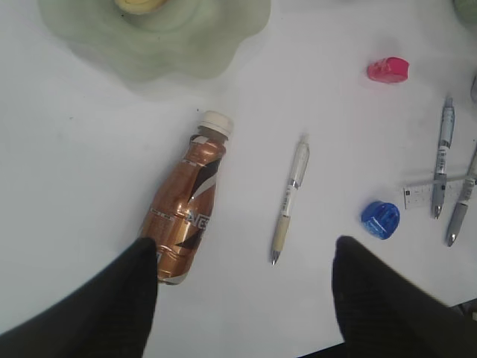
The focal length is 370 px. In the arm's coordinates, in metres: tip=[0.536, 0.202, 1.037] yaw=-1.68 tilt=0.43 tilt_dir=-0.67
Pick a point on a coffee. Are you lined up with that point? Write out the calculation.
Coffee: pixel (187, 212)
Where the gripper would land: (185, 200)
Gap right in the picture: about 0.001 m
Gap up in the picture: about -0.011 m
Picture right, in the arm's axes = (cos(yaw), sin(yaw)) = (cos(-1.68), sin(-1.68)) = (-0.109, -0.994)
Picture up, in the arm's axes = (-sin(yaw), cos(yaw)) = (0.994, -0.109)
Move = gap right * picture right + gap up * picture up = 0.001 * (-0.109, -0.994) + (-0.011) * (0.994, -0.109) = (-0.011, 0.000) m
New position = tip + move = (0.536, 0.202) + (-0.011, 0.000) = (0.525, 0.202) m
Distance to move = sqrt((-0.011)^2 + 0.000^2) = 0.011 m
Lined up (within 0.02 m)? 0.011 < 0.02, so yes
